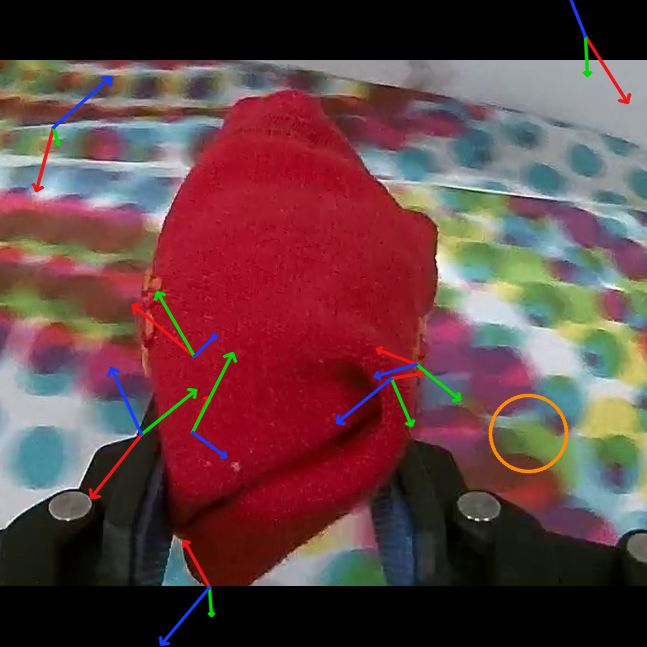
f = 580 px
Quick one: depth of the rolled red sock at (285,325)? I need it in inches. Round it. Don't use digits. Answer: Three inches
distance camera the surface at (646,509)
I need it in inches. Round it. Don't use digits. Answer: Seven inches
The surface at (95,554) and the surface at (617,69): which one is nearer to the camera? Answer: The surface at (95,554)
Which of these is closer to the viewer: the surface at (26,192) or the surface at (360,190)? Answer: The surface at (360,190)
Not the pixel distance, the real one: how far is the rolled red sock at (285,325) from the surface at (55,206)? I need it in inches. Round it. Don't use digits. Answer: Nine inches
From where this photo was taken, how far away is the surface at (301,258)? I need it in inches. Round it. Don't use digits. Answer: Four inches
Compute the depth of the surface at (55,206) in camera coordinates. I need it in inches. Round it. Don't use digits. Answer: Ten inches
